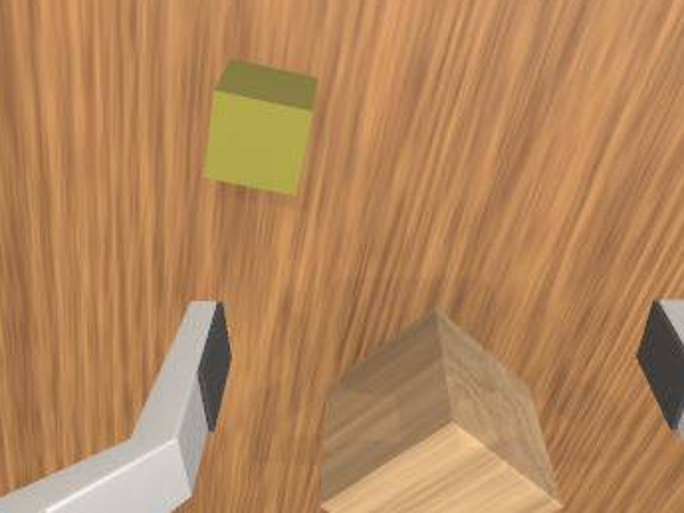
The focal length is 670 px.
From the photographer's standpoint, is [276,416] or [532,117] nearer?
[532,117]

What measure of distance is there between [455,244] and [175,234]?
0.290 ft

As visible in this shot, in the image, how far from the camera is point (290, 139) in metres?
0.168

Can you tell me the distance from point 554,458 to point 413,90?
0.549 feet

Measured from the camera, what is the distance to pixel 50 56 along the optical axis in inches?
7.18

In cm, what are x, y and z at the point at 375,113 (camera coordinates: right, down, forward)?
(1.0, -4.0, 18.9)

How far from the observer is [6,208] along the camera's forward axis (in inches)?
8.25

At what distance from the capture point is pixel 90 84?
18.6 cm

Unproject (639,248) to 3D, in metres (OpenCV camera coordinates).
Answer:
(0.096, -0.003, 0.213)

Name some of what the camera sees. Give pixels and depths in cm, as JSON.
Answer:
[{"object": "block", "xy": [435, 446], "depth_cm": 18.9}]

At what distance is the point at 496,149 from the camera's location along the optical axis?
194 mm

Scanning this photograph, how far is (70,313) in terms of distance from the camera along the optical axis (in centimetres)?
23.2

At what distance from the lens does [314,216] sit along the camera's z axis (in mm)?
209

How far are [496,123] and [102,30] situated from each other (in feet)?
0.360

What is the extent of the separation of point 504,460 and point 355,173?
94 mm

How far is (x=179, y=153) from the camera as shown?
0.198m
